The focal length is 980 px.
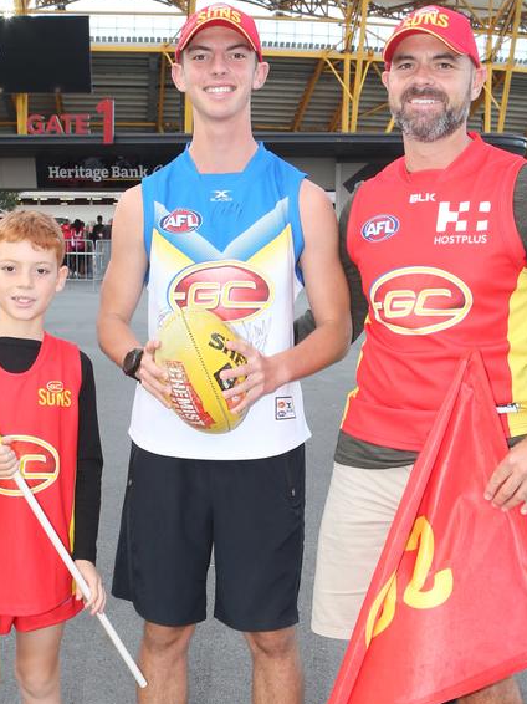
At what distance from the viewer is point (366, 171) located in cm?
3641

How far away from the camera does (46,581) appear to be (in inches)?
105

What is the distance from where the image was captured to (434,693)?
97.1 inches

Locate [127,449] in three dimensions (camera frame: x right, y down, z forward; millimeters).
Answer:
(-1135, 811, 8128)

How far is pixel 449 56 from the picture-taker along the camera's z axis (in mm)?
2819

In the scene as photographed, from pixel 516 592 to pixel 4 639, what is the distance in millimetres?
2717

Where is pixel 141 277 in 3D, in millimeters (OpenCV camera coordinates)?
(-372, -222, 3004)

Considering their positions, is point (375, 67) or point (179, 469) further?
point (375, 67)

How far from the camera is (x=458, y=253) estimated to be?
2.70 m

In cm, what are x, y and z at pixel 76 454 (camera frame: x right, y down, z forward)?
(-54, 30, 281)

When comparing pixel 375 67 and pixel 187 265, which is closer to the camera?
pixel 187 265

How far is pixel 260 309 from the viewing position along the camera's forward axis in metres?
2.84

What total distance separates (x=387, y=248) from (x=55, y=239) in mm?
943

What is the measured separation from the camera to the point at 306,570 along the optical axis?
541 centimetres

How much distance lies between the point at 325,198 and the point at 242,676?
6.99 ft

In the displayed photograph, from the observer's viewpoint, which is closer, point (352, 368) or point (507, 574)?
point (507, 574)

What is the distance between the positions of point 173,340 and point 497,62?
155 feet

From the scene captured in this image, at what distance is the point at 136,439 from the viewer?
2919mm

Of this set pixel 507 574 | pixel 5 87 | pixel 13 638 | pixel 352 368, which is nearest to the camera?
pixel 507 574

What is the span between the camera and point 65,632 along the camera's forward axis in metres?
4.55

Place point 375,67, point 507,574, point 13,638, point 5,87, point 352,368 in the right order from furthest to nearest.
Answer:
point 375,67
point 5,87
point 352,368
point 13,638
point 507,574

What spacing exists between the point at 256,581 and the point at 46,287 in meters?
1.04

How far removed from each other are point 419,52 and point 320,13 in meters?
48.7
